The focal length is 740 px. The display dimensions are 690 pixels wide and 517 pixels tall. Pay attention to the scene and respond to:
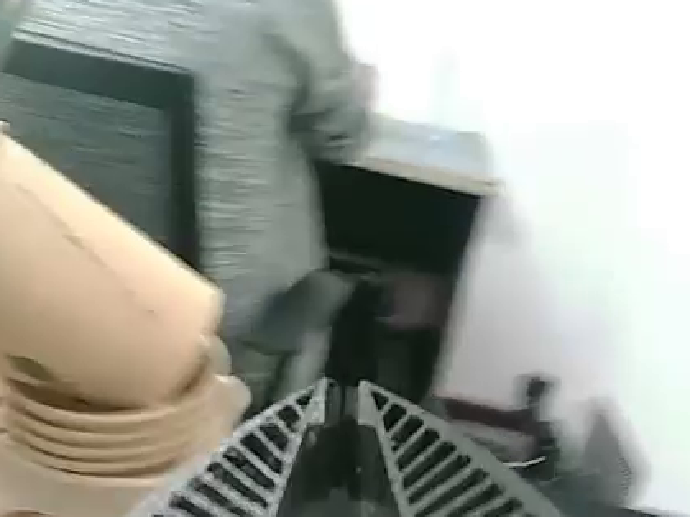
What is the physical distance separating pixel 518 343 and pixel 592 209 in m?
0.377

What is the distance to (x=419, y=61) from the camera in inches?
61.01

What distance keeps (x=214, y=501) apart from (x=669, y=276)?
1036 mm

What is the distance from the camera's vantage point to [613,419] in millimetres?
1134

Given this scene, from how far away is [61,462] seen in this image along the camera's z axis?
10.22 inches

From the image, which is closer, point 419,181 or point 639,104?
point 639,104

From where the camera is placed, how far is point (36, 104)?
666 mm

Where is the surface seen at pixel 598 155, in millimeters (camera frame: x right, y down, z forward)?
(444, -182, 1283)

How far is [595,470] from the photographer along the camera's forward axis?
111.6 cm

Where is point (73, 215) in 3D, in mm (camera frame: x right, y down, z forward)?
(-85, -13, 242)

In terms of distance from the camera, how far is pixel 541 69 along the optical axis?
144.0 centimetres

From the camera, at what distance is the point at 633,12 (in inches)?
47.39

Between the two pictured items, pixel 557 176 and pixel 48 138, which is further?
pixel 557 176

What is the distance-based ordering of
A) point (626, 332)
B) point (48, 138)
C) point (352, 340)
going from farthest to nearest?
point (352, 340) > point (626, 332) > point (48, 138)

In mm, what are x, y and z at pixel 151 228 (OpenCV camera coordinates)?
(-180, -27, 712)

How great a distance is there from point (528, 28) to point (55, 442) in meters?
1.369

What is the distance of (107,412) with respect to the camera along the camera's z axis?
0.258 metres

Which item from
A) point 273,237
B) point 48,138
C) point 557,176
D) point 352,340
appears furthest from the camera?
point 352,340

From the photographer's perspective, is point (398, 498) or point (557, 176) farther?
point (557, 176)

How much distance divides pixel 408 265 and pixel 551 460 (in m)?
0.542

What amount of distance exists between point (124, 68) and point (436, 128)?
0.966 meters

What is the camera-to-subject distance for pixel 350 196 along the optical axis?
5.229ft

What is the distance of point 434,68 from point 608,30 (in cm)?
35.4
